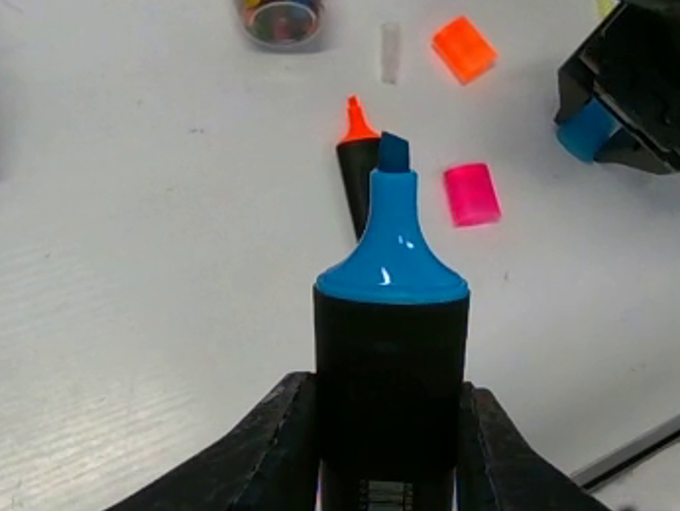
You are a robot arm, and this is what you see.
Depth estimate for pixel (77, 181), please. In mm, please. Answer: about 387 mm
Depth to pixel (496, 32), please. In mm, please. Answer: about 458 mm
What's the distance from my viewpoint to pixel (677, 346)? In mm, please. Answer: about 420 mm
Judging from the image, how far is pixel (496, 32) from pixel (77, 181)? In mm, please. Answer: about 248 mm
What is the Euclidean distance between pixel (677, 346) and pixel (234, 390)? In mm, please. Answer: about 247 mm
Report the depth value at pixel (168, 246). In mm, please. Answer: about 385 mm
